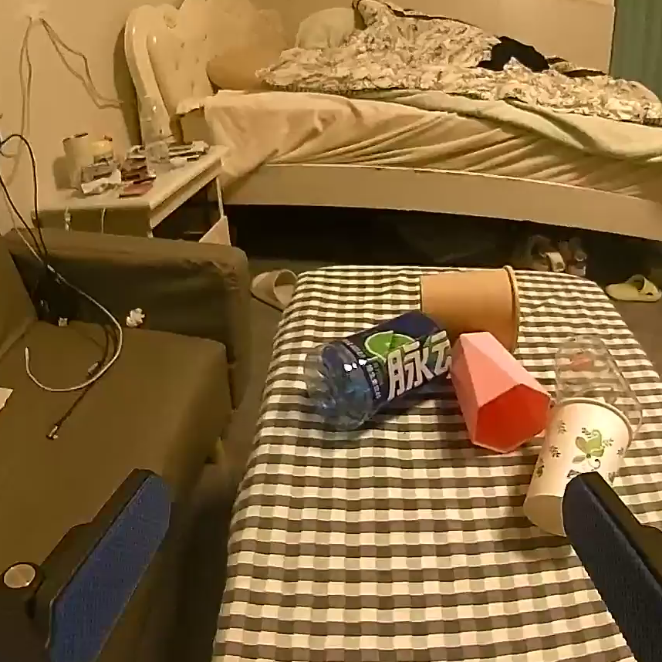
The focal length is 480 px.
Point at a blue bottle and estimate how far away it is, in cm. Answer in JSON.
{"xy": [377, 366], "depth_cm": 35.9}
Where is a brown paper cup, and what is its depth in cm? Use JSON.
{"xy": [463, 300], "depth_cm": 42.2}
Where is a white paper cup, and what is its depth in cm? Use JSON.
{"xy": [587, 436], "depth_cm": 29.7}
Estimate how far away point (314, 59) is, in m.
1.482
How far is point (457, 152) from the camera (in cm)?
135.0
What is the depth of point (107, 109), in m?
1.206
